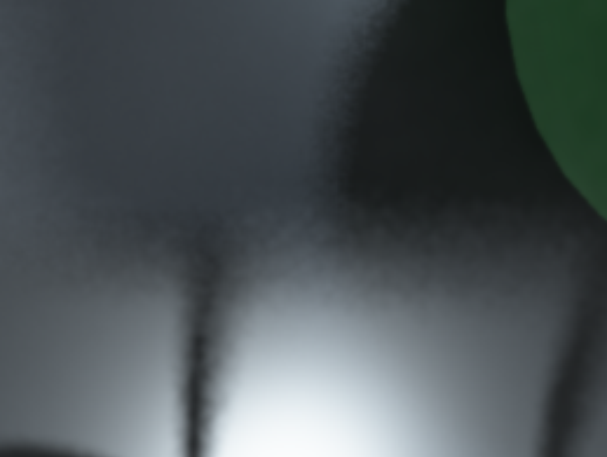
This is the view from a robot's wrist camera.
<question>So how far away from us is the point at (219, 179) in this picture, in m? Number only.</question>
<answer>0.104</answer>
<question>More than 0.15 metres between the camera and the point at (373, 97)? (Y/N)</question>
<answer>N</answer>
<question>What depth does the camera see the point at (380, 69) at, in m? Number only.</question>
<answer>0.100</answer>
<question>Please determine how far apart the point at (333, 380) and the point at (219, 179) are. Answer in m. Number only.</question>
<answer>0.030</answer>
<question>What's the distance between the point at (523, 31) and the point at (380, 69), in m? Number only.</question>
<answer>0.018</answer>
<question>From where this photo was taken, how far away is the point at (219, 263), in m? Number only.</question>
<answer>0.106</answer>
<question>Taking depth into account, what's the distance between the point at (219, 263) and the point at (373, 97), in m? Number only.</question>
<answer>0.029</answer>
